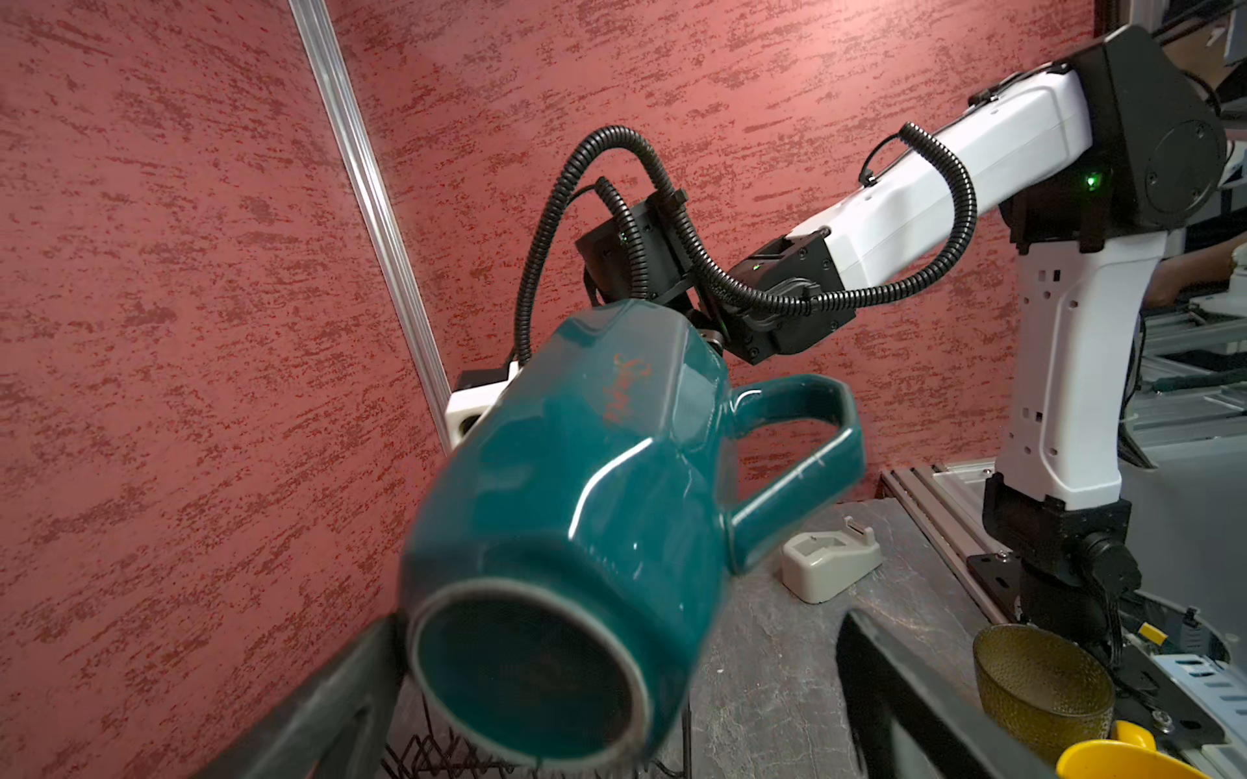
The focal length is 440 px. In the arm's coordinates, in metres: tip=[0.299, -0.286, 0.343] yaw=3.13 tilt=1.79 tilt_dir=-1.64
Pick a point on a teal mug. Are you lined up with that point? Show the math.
Teal mug: pixel (582, 537)
Where the gripper would land, going straight down: (614, 640)
Error right in the image ≈ 0.003 m
Error up in the image ≈ -0.016 m (as if seen from straight overhead; perspective puts the point's pixel above the landing spot)
Image right, in the arm's axes = (cos(yaw), sin(yaw)) = (cos(3.13), sin(3.13)) = (-1.000, 0.012)
Image up, in the arm's axes = (-sin(yaw), cos(yaw)) = (-0.012, -1.000)
Move = error right × image right + error up × image up = 0.003 × (-1.000, 0.012) + (-0.016) × (-0.012, -1.000) = (-0.003, 0.016) m
Target = tip + move = (0.299, -0.286) + (-0.003, 0.016) = (0.296, -0.270) m
Distance to move = √((-0.003)² + 0.016²) = 0.016 m
Lined up (within 0.02 m)? 0.016 < 0.02, so yes
